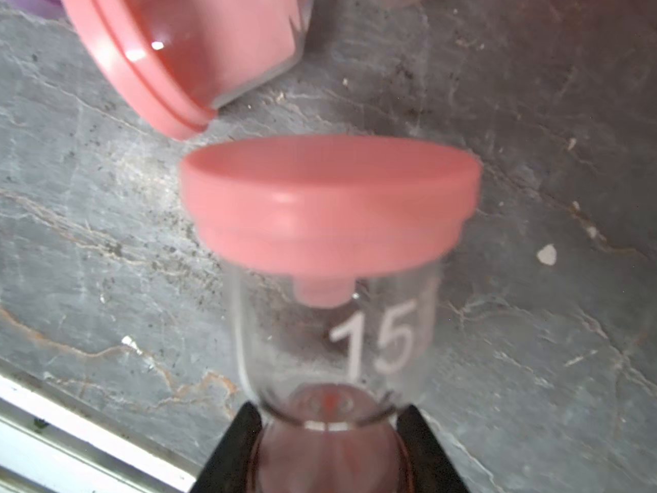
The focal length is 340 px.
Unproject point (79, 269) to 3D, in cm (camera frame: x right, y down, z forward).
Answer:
(-8.9, 0.7, 12.6)

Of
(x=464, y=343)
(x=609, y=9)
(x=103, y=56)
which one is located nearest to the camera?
(x=103, y=56)

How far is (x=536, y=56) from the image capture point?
0.103 metres

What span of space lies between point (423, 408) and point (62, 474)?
0.154 metres

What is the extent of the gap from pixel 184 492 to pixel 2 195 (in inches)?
5.17

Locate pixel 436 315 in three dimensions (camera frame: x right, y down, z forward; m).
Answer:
(0.041, 0.024, 0.131)

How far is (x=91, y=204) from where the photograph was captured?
0.118 metres

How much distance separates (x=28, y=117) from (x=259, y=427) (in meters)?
0.114

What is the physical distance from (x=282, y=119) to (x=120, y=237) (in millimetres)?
69

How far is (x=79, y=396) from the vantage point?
0.143 metres

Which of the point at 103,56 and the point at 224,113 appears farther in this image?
the point at 224,113

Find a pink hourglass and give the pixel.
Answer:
(331, 214)

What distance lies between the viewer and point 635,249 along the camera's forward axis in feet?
0.403

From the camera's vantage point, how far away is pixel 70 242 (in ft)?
0.403

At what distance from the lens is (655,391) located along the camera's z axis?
143 millimetres

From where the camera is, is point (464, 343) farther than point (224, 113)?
Yes

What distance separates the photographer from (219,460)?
7.6cm

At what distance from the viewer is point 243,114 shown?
109 mm
